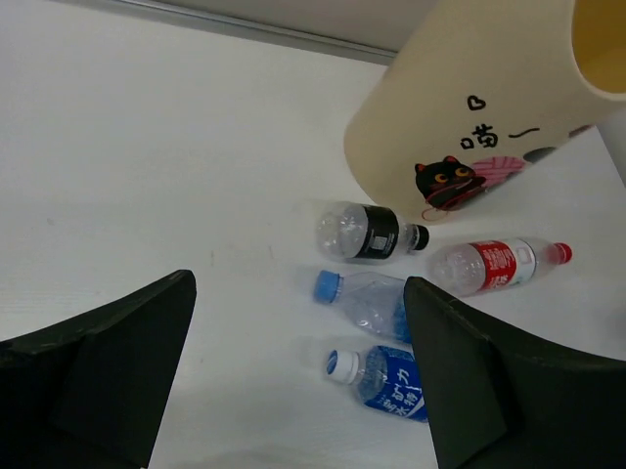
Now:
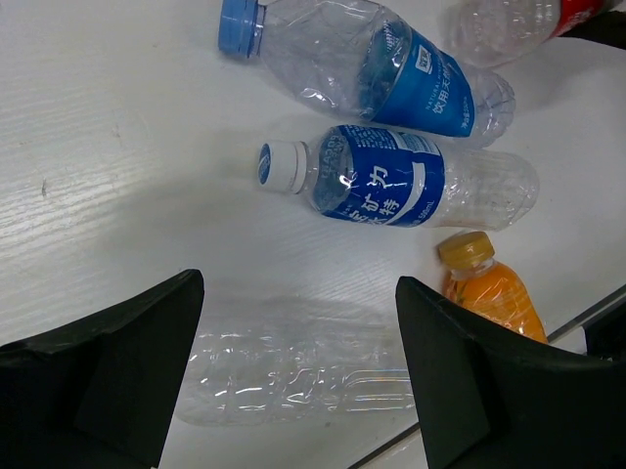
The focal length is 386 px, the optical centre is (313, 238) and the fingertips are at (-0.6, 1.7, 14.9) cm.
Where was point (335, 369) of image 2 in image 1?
out of view
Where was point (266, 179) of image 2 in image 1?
[332, 371]
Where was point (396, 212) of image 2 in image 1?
[415, 404]
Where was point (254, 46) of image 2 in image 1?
[335, 298]
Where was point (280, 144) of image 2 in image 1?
[343, 351]
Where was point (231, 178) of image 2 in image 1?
[308, 368]
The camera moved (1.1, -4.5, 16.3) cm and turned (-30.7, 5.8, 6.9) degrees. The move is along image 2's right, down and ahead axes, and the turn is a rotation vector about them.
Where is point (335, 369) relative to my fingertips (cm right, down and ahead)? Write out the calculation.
Match in image 1: out of view, so can't triangulate
Estimated depth ~ 29.6 cm
Right of the camera ~ 1.8 cm
Down from the camera ~ 10.2 cm
From the fingertips = (right, down, depth) - fingertips = (1.8, 10.2, 29.6) - (-0.6, 1.7, 14.9) = (2.4, 8.5, 14.7) cm
Between the fingers? no
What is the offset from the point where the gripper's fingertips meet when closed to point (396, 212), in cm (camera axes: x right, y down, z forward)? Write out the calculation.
Match in image 1: (415, 404)
Lens distortion: small, but the shift is too small to rely on once the turn is undone
Estimated depth ~ 24.4 cm
Right of the camera = (x - centre x) * depth / focal length = (396 - 313) * 24.4 / 386 = 5.2 cm
Down from the camera = (y - centre y) * depth / focal length = (212 - 238) * 24.4 / 386 = -1.6 cm
From the fingertips = (right, down, depth) - fingertips = (5.2, -1.6, 24.4) - (-0.6, 1.7, 14.9) = (5.8, -3.3, 9.5) cm
Between the fingers? no
